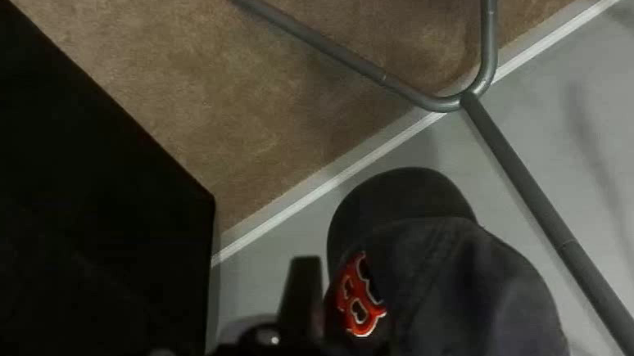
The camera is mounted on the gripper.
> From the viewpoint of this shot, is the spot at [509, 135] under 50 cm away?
no
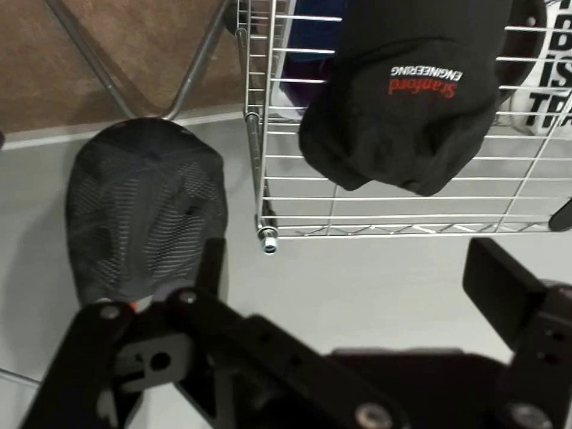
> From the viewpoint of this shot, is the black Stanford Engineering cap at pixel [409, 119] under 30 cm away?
no
